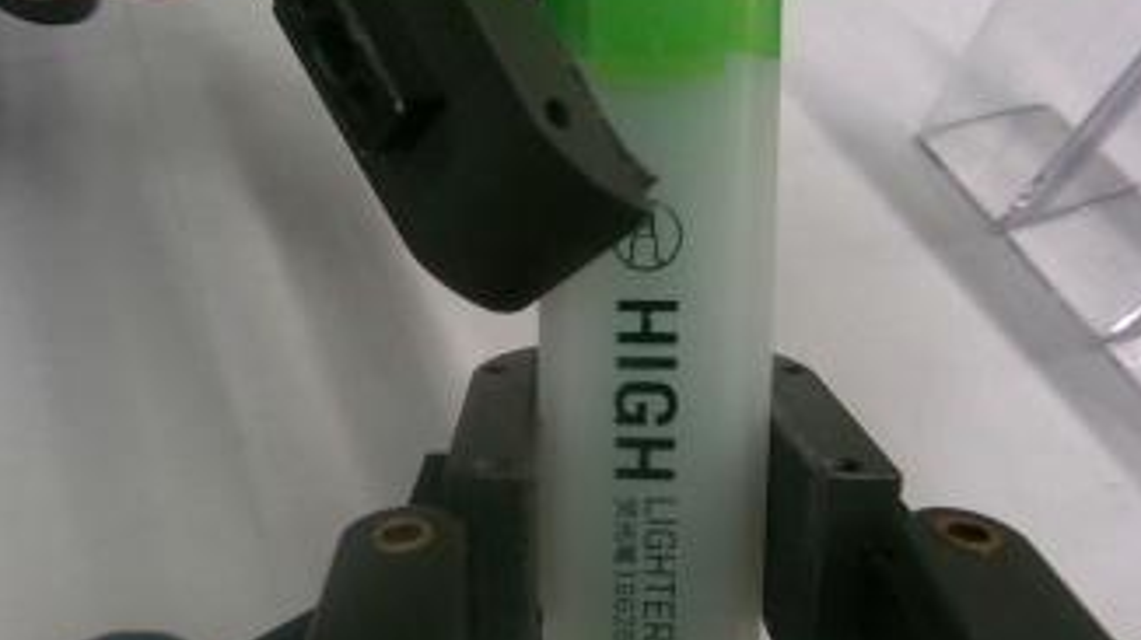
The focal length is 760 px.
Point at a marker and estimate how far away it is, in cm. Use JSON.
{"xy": [656, 326], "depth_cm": 7.4}
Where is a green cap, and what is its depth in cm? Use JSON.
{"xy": [656, 12], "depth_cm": 7.1}
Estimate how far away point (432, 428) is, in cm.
16.7
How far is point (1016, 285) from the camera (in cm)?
20.8
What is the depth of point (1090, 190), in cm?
23.0
